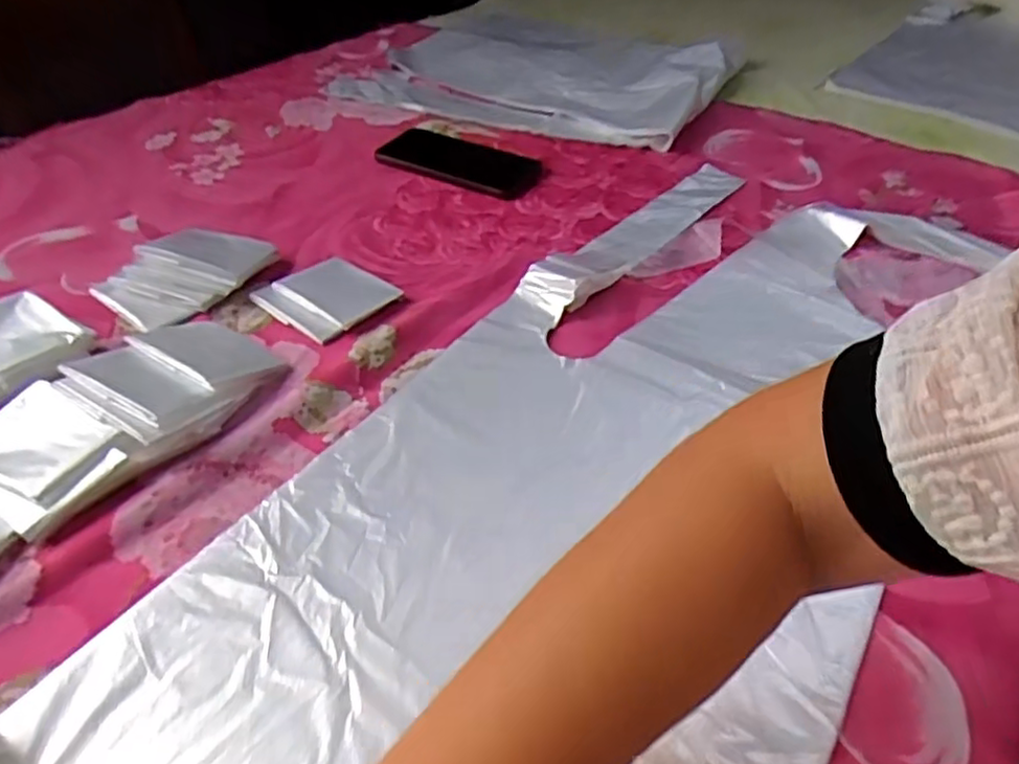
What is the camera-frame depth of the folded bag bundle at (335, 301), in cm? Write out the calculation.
Edges: (250, 297), (402, 291)
Actual span across the view ≈ 11.7 cm
Span in the image = √((402 − 250)² + (297 − 291)²) = 152 px
Focal length ≈ 710 px
Depth = focal length × actual span ÷ span in the image = 710 × 11.7 ÷ 152 = 54.7 cm
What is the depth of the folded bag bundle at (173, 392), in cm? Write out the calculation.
Edges: (91, 407), (278, 355)
Actual span across the view ≈ 12.4 cm
Span in the image = √((278 − 91)² + (407 − 355)²) = 194 px
Depth = focal length × actual span ÷ span in the image = 710 × 12.4 ÷ 194 = 45.4 cm
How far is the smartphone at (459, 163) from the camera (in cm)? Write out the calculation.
Edges: (385, 143), (536, 184)
Actual span across the view ≈ 16.3 cm
Span in the image = √((536 − 385)² + (184 − 143)²) = 156 px
Depth = focal length × actual span ÷ span in the image = 710 × 16.3 ÷ 156 = 74.2 cm
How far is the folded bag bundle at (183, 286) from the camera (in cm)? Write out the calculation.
Edges: (100, 302), (272, 245)
Actual span across the view ≈ 14.0 cm
Span in the image = √((272 − 100)² + (302 − 245)²) = 181 px
Depth = focal length × actual span ÷ span in the image = 710 × 14.0 ÷ 181 = 54.9 cm
